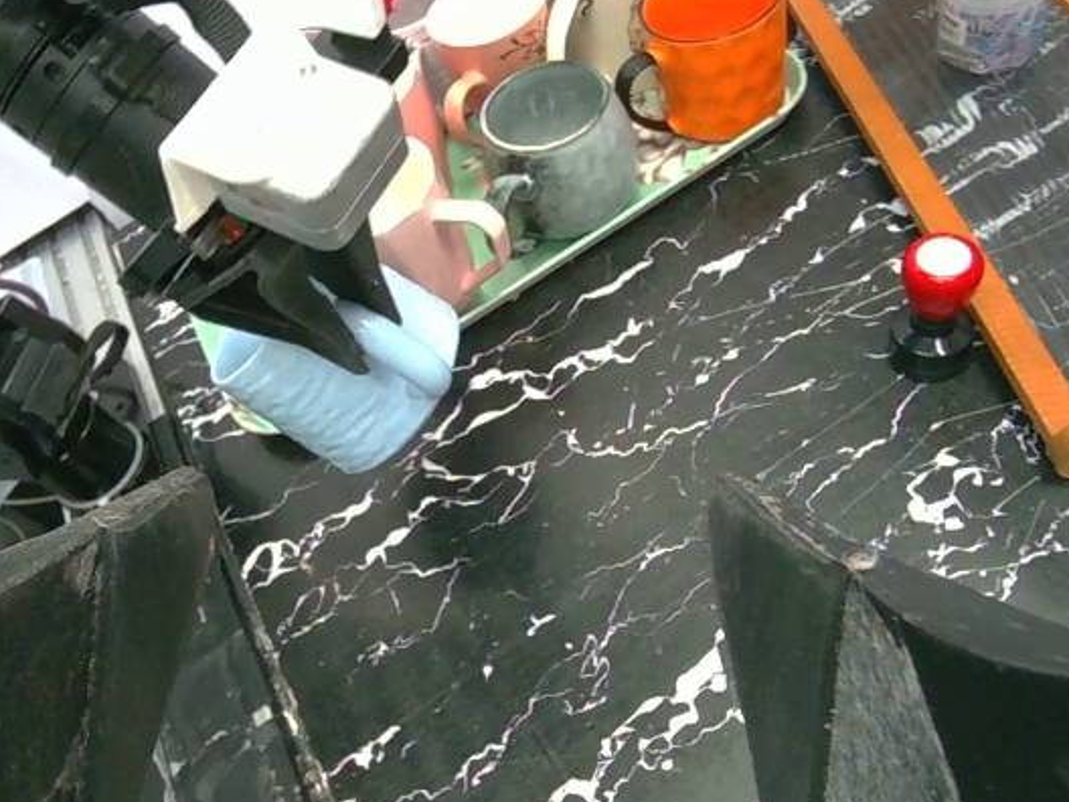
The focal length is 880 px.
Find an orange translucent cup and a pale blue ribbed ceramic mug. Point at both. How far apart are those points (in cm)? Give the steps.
Orange translucent cup: pixel (711, 53), depth ≈ 52.4 cm
Pale blue ribbed ceramic mug: pixel (353, 416), depth ≈ 39.9 cm
Offset across the image ≈ 28.7 cm
Depth offset = 52.4 - 39.9 = 12.5 cm
Straight-line distance = √(offset across the image² + depth offset²) = √(28.7² + 12.5²) = 31.3 cm
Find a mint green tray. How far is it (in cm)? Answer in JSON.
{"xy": [675, 158], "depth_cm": 59.0}
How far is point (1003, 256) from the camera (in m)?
0.480
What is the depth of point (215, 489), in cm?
55.7
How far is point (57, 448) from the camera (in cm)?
51.3
